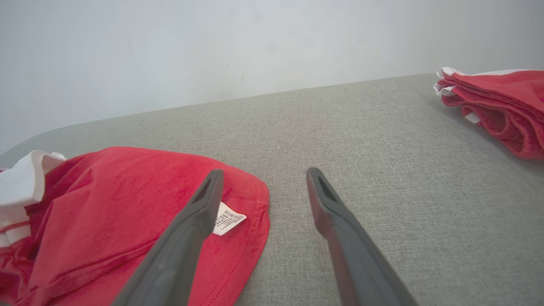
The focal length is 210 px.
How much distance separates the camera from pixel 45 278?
13.2 centimetres

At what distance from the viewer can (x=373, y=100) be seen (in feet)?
1.00

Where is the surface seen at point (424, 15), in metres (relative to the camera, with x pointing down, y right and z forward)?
(-0.344, 0.343, 0.450)

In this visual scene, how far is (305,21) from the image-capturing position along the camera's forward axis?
1.548 ft

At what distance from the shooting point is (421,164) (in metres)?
0.20

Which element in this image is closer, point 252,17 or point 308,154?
point 308,154

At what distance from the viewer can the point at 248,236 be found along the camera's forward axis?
0.16m

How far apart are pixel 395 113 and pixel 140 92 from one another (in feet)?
2.12

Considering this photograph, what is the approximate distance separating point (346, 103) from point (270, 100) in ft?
0.43

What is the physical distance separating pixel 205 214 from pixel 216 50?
21.55 inches

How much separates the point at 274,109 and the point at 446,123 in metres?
0.23

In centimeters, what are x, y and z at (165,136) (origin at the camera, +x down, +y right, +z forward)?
(-4.8, -16.0, 30.8)

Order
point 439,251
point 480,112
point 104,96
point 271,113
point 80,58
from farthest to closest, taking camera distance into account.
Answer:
point 104,96 → point 80,58 → point 271,113 → point 480,112 → point 439,251

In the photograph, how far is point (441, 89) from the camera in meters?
0.25

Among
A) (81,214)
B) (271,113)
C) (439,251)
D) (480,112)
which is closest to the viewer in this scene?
(439,251)

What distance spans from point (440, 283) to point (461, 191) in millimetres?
85

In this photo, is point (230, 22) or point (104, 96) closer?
point (230, 22)

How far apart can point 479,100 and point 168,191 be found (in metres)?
0.32

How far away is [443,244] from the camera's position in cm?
14.1

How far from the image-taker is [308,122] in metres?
0.28

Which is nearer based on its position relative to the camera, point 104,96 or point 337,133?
point 337,133

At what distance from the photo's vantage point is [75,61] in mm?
547

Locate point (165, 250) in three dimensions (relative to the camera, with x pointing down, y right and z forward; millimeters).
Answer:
(26, -34, 65)
